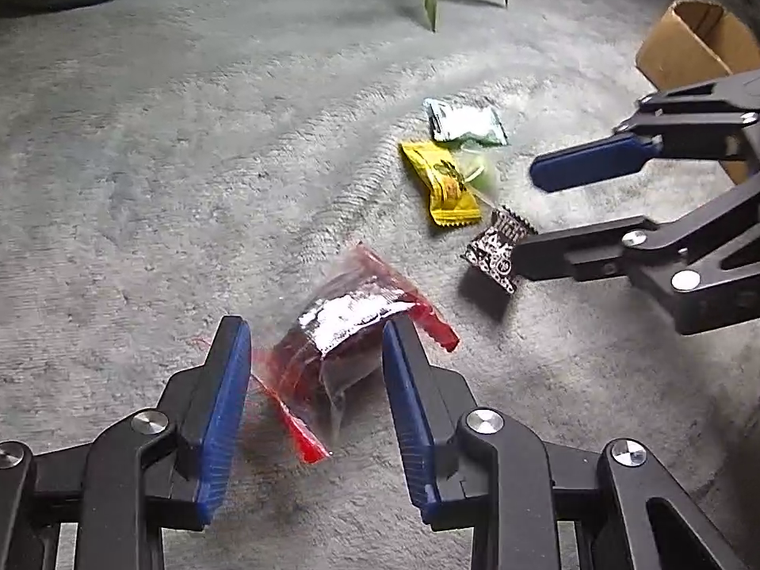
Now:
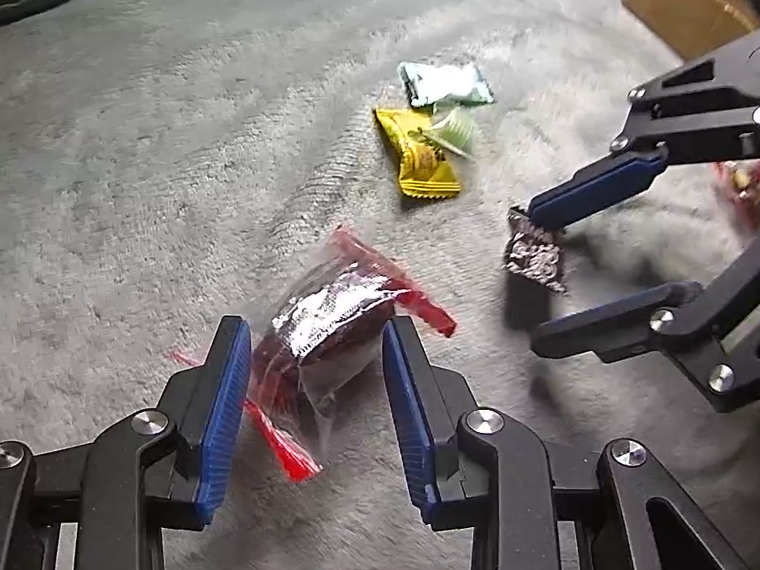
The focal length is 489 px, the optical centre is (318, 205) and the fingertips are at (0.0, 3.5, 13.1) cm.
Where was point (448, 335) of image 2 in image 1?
[451, 349]
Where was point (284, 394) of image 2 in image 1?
[305, 385]
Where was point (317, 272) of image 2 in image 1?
[341, 280]
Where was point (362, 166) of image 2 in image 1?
[383, 190]
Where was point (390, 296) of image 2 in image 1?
[405, 308]
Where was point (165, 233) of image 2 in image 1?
[197, 230]
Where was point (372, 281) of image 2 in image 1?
[391, 293]
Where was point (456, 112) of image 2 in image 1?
[474, 150]
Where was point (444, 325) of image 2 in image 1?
[448, 340]
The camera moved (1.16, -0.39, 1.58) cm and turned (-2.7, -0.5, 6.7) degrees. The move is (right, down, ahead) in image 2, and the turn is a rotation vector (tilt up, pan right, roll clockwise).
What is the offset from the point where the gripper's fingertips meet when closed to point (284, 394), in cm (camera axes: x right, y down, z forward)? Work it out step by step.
In image 1: (305, 385)
Lens distortion: small
Corrected for the turn = (305, 385) rotated by (2.7, 0.5, -6.7) degrees = (329, 359)
Parallax in x = 329 − 284 = 45 px
Pixels from centre = 329 − 318 = 11 px
Depth = (focal length × move right − pixels from centre × move ahead) / parallax = (489 × 1.16 − 11 × 1.58) / 45 = (567.24 − 17.38) / 45 = 549.86 / 45 = 12.2 cm
Right of the camera ≈ -0.9 cm
Down from the camera ≈ 5.0 cm
Offset = (right, down, depth) − fingertips = (-0.9, 5.0, 12.2) − (0.0, 3.5, 13.1) = (-0.9, 1.5, -0.9) cm
If I closed now, would that point be between the fingertips? maybe
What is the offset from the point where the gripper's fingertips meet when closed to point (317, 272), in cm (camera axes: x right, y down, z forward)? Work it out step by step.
In image 1: (341, 280)
Lens distortion: small
Corrected for the turn = (341, 280) rotated by (2.7, 0.5, -6.7) degrees = (352, 253)
Parallax in x = 352 − 317 = 35 px
Pixels from centre = 352 − 318 = 34 px
Depth = (focal length × move right − pixels from centre × move ahead) / parallax = (489 × 1.16 − 34 × 1.58) / 35 = (567.24 − 53.72) / 35 = 513.52 / 35 = 14.7 cm
Right of the camera = (x − centre x) × depth / focal length = (317 − 318) × 14.7 / 489 = 0.0 cm
Down from the camera = (y − centre y) × depth / focal length = (272 − 205) × 14.7 / 489 = 2.0 cm
Offset = (right, down, depth) − fingertips = (0.0, 2.0, 14.7) − (0.0, 3.5, 13.1) = (0.0, -1.5, 1.6) cm
If I closed now, would that point be between the fingertips? no
